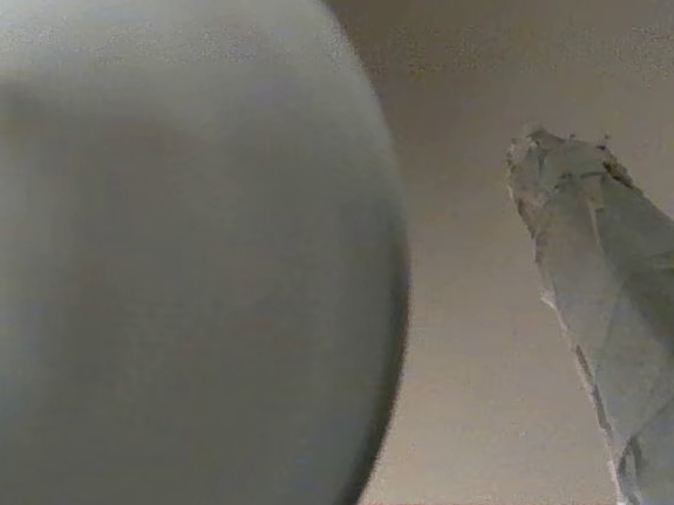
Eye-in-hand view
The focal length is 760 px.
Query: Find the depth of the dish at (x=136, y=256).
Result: 5.4 inches
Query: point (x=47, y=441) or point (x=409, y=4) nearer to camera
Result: Point (x=47, y=441)
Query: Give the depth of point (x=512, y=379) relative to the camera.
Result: 6.2 inches
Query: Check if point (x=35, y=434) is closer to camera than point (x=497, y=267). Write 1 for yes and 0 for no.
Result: 1
